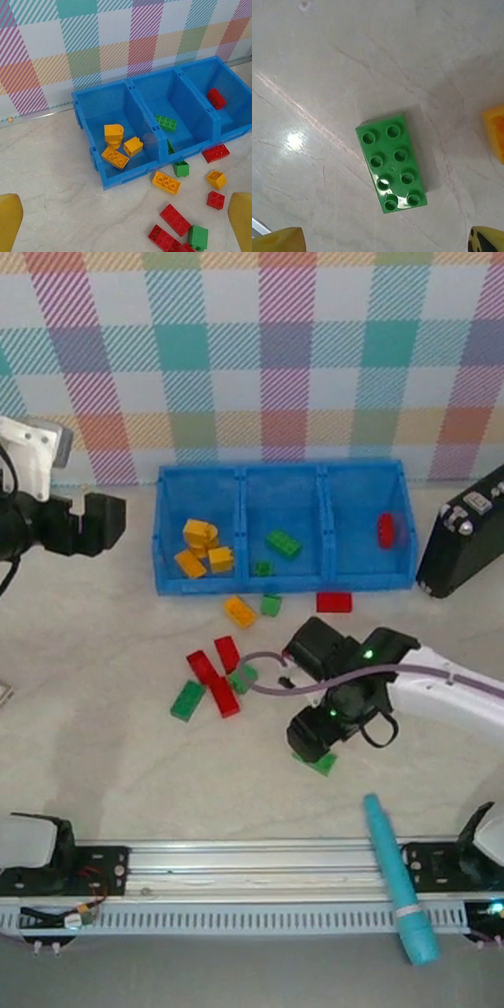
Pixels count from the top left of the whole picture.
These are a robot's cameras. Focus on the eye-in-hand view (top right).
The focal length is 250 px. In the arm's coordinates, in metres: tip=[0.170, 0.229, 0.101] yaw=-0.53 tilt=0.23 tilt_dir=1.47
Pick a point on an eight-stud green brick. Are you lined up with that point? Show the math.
Eight-stud green brick: pixel (391, 162)
Going straight down, the gripper lands at: (395, 174)
Error right in the picture ≈ -0.002 m
Error up in the picture ≈ 0.008 m
Picture right, in the arm's axes = (cos(yaw), sin(yaw)) = (cos(-0.53), sin(-0.53)) = (0.863, -0.506)
Picture up, in the arm's axes = (-sin(yaw), cos(yaw)) = (0.506, 0.863)
Move = error right * picture right + error up * picture up = -0.002 * (0.863, -0.506) + 0.008 * (0.506, 0.863) = (0.002, 0.008) m
Goal = tip + move = (0.170, 0.229) + (0.002, 0.008) = (0.172, 0.237) m
Length of the move = sqrt(0.002^2 + 0.008^2) = 0.008 m
Lined up (within 0.02 m)? 0.008 < 0.02, so yes
